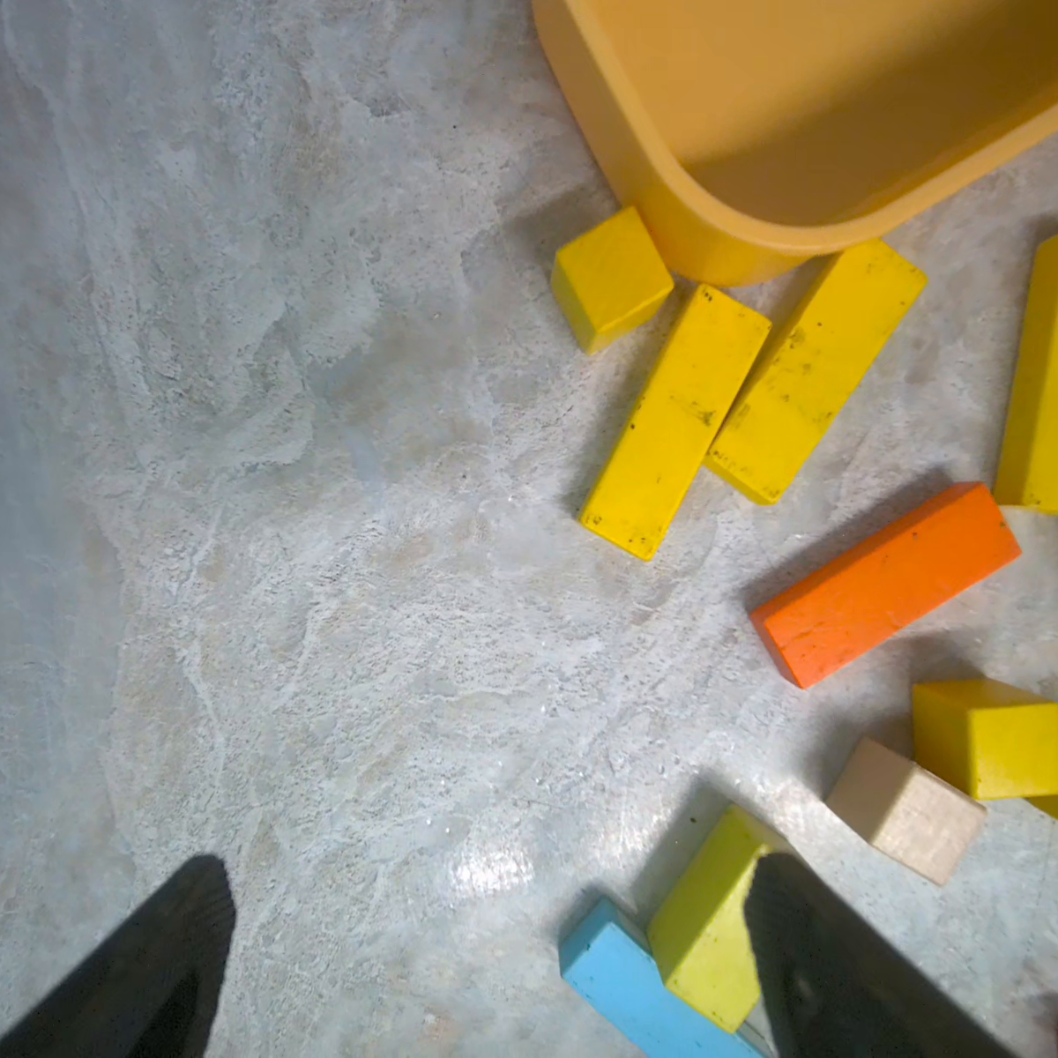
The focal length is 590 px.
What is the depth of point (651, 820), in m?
0.23
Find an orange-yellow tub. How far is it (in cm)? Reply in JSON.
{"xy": [784, 122], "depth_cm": 21.6}
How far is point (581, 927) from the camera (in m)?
0.23
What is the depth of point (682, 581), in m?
0.22
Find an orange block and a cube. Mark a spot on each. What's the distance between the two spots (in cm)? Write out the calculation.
Orange block: at (942, 548), depth ≈ 20.8 cm
Cube: at (989, 733), depth ≈ 19.5 cm
Difference in the image plane ≈ 5.7 cm
Depth difference = 20.8 − 19.5 = 1.3 cm
Distance = √(difference in the image plane² + depth difference²) = √(5.7² + 1.3²) = 5.8 cm
